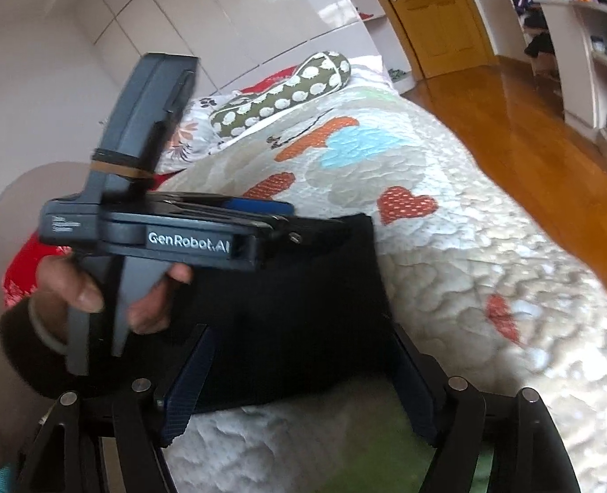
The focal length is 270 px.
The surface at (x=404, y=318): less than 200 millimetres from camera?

yes

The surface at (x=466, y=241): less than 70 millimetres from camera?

no

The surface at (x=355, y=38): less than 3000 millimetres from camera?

yes

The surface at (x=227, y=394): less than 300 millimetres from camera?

yes

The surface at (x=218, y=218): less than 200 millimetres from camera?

yes

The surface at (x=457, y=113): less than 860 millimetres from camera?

no

